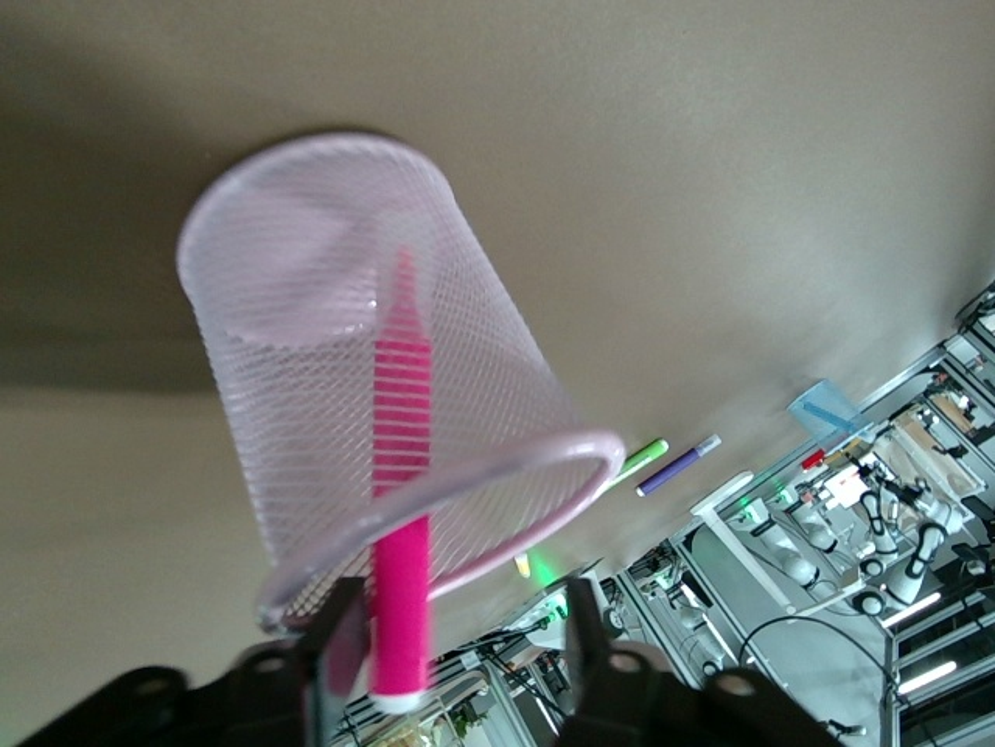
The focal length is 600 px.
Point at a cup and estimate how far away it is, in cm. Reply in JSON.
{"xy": [311, 279], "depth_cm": 14.7}
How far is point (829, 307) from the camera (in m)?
0.584
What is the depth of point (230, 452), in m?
0.241
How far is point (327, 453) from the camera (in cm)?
13.2
